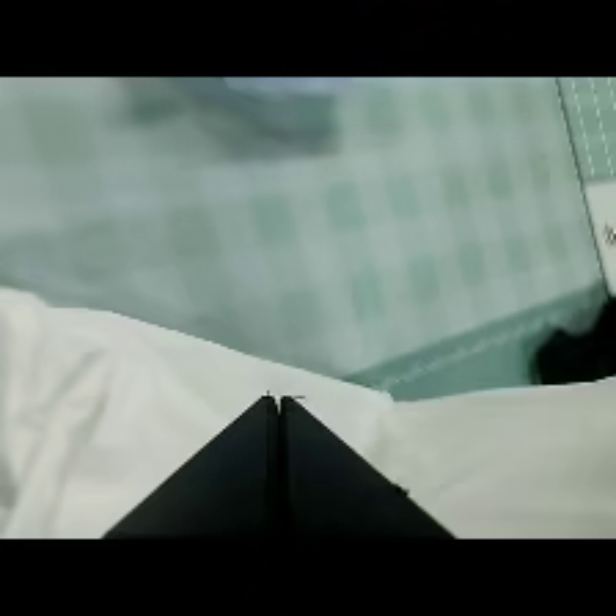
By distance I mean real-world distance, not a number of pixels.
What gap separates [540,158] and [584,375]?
25.0 cm

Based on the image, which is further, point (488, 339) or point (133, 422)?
point (488, 339)

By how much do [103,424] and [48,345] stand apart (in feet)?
0.212

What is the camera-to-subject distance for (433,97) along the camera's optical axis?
651 mm

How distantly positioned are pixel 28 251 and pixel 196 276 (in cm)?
12.0

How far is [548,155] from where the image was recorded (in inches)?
29.85

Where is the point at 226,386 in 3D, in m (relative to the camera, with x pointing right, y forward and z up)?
(-0.045, 0.499, -0.051)

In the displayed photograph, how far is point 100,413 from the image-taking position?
443 millimetres

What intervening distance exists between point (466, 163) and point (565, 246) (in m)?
0.179

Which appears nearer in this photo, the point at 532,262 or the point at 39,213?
the point at 39,213

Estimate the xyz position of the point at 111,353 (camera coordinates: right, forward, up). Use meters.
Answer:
(-0.120, 0.450, -0.024)

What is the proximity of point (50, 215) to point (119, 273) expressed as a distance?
0.058 m

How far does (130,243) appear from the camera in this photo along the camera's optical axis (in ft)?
1.515

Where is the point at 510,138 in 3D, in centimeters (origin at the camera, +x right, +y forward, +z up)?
(24.3, 72.0, 19.6)

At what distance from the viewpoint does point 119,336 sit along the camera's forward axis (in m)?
0.453

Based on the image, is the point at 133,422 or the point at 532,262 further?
the point at 532,262

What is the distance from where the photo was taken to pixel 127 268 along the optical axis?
46.0 cm

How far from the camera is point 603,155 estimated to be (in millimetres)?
784

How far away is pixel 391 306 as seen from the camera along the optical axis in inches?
23.62

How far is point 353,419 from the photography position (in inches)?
21.80

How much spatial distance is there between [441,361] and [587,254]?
0.937 feet
